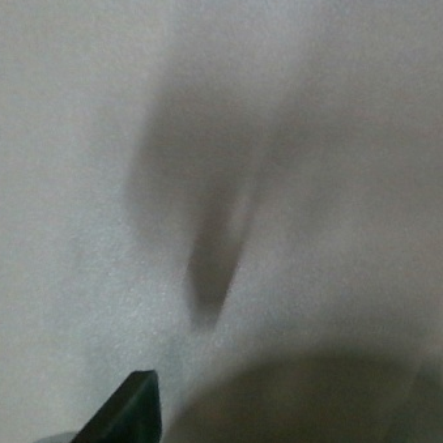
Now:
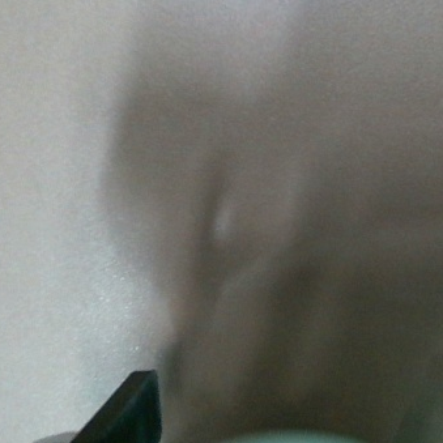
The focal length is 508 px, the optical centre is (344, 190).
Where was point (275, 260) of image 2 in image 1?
[284, 328]
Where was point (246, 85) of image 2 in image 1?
[270, 179]
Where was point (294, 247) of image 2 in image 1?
[302, 317]
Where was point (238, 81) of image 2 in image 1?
[264, 175]
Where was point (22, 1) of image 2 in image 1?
[86, 103]
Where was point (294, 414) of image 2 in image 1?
out of view
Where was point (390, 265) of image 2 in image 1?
[385, 336]
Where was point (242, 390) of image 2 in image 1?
out of view
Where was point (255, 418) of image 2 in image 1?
out of view
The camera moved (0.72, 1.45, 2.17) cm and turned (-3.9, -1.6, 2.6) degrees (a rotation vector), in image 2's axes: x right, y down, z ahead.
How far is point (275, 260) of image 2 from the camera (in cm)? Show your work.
In image 1: (284, 328)
Lens distortion: small
With the camera's turn undone = (284, 328) rotated by (3.9, 1.6, -2.6) degrees = (305, 293)
Shift in y = 293 - 260 = 33 px
Pixels from centre = 293 - 190 = 103 px
Depth = (focal length * move down - pixels from centre * move ahead) / shift = (508 * 1.45 - 103 * 2.17) / 33 = (736.6 - 223.51) / 33 = 513.09 / 33 = 15.5 cm
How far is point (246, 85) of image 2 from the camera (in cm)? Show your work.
In image 1: (270, 179)
Lens distortion: small
With the camera's turn undone = (270, 179) rotated by (3.9, 1.6, -2.6) degrees = (283, 147)
Shift in y = 147 - 85 = 62 px
Pixels from centre = 147 - 190 = -43 px
Depth = (focal length * move down - pixels from centre * move ahead) / shift = (508 * 1.45 - (-43) * 2.17) / 62 = (736.6 - (-93.31)) / 62 = 829.91 / 62 = 13.4 cm
